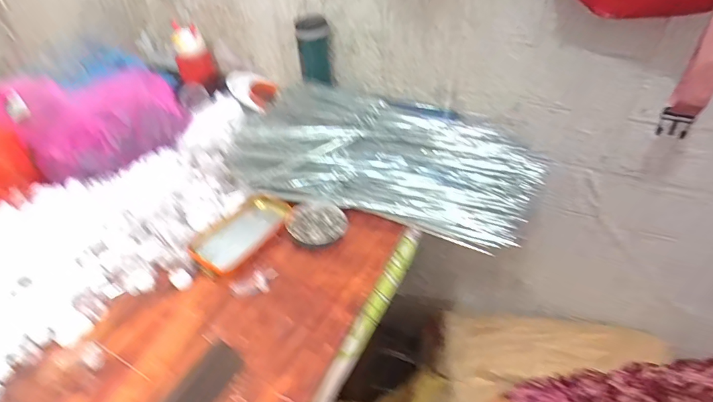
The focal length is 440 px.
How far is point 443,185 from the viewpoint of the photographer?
0.658 meters

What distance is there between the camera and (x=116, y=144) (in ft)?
2.323

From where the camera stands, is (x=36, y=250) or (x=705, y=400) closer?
(x=705, y=400)

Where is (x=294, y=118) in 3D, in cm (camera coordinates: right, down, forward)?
(-11.0, -14.7, 78.5)

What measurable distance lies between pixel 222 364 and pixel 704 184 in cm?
77.6

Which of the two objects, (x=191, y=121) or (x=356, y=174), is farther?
(x=191, y=121)

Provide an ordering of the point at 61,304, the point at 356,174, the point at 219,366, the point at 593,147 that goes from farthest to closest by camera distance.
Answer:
the point at 593,147, the point at 356,174, the point at 61,304, the point at 219,366

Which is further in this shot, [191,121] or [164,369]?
[191,121]

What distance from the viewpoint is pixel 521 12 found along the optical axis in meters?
0.688

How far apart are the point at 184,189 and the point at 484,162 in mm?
459

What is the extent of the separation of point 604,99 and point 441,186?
311 millimetres

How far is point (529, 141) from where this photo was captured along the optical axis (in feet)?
2.673

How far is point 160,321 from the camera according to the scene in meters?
0.524

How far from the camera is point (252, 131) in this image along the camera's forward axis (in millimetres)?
755

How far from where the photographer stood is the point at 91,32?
1.159 m

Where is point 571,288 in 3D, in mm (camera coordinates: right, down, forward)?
(458, 187, 940)

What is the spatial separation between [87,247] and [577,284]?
89.9 cm

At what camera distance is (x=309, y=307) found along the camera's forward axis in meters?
0.533

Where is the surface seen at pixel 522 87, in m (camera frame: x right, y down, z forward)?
(0.285, -0.194, 0.758)

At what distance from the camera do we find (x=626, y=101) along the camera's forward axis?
0.695 meters

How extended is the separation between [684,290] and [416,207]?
591 millimetres

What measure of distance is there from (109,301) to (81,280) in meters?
0.051

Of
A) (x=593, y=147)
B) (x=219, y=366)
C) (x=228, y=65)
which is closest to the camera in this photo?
(x=219, y=366)
